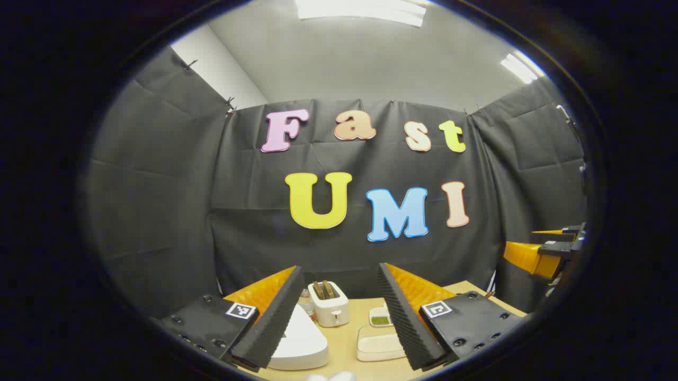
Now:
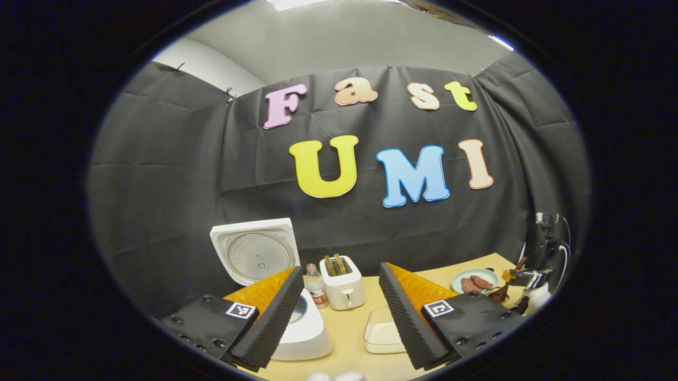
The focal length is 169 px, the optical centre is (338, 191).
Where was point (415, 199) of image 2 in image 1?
[396, 235]
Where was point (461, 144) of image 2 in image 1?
[444, 186]
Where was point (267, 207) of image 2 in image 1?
[256, 230]
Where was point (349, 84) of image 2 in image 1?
[350, 118]
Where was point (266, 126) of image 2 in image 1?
[263, 149]
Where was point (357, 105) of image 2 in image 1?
[355, 141]
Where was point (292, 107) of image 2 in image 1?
[292, 133]
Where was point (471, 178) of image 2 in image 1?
[449, 218]
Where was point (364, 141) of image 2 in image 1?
[356, 179]
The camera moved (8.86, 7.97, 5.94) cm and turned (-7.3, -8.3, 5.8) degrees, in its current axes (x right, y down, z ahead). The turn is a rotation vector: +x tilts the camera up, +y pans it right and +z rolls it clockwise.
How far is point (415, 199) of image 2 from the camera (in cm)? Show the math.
In image 1: (396, 235)
Lens distortion: too large to triangulate
Depth by eye ~ 79.7 cm
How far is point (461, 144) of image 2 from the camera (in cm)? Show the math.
In image 1: (444, 186)
Lens distortion: too large to triangulate
Depth by eye ~ 72.0 cm
